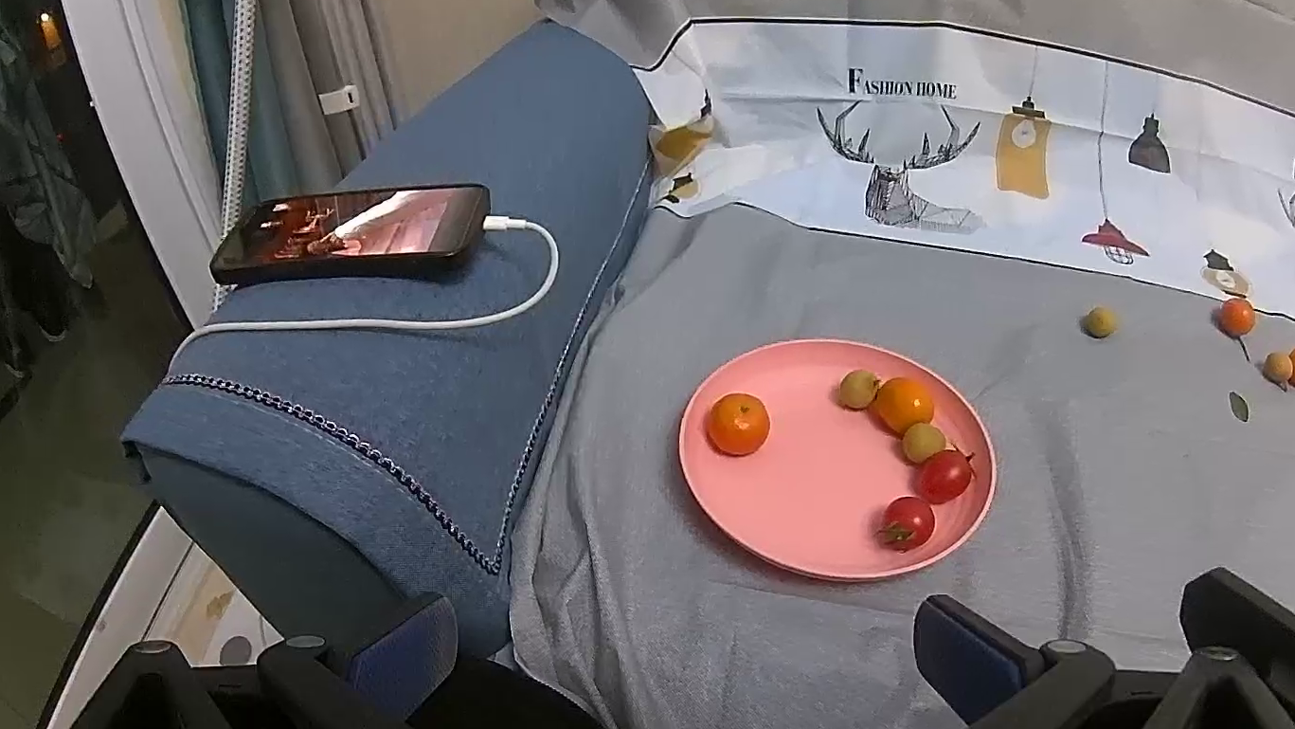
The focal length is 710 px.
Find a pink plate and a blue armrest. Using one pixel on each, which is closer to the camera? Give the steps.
Pink plate: pixel (805, 504), depth ≈ 42.5 cm
Blue armrest: pixel (405, 444), depth ≈ 30.0 cm
Compare the depths: 30.0 < 42.5
Closer to the camera: blue armrest
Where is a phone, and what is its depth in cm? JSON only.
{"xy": [411, 230], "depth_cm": 35.3}
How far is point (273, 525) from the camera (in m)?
0.27
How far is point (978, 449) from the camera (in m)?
0.43
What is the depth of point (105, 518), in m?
0.85
